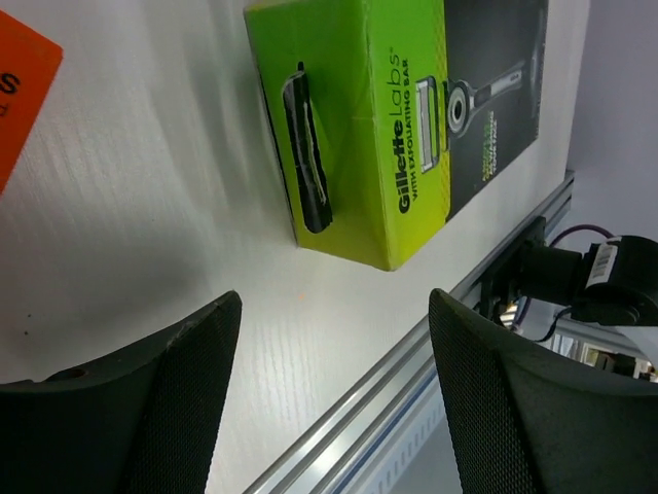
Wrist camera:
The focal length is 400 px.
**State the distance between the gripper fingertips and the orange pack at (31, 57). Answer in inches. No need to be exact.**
4in.

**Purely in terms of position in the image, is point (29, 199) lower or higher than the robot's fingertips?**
Higher.

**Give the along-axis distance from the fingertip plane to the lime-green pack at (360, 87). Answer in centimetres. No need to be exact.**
4cm.

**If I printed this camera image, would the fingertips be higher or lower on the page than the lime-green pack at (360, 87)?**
Lower.

